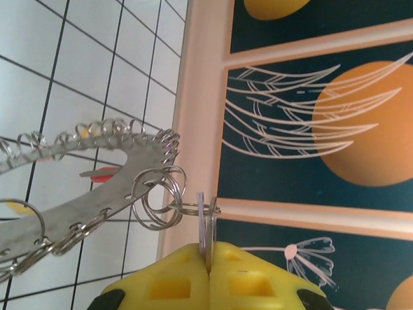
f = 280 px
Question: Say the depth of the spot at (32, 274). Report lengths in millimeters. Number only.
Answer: 370

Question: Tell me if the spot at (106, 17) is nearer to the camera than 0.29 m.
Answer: nope

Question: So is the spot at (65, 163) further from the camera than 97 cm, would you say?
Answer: nope

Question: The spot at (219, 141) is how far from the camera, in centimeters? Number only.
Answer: 64.1

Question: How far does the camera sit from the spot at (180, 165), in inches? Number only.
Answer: 26.5

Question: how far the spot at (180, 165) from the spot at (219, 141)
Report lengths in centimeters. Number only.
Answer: 11.2

